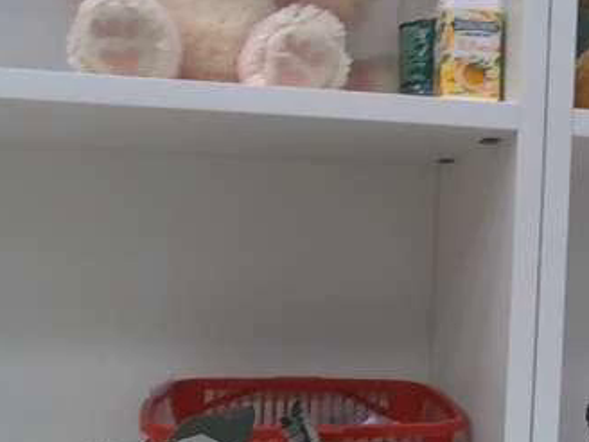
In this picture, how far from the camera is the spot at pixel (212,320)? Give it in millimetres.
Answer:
The spot at pixel (212,320) sits about 678mm away.
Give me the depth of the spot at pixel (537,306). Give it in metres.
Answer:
Approximately 0.450m.
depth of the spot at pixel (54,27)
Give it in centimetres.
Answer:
Estimated at 68.2cm.
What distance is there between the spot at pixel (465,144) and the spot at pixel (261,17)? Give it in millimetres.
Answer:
Close to 183mm.
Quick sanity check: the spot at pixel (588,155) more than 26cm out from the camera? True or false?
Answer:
true
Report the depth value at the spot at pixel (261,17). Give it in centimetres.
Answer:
It's 54.8cm away.
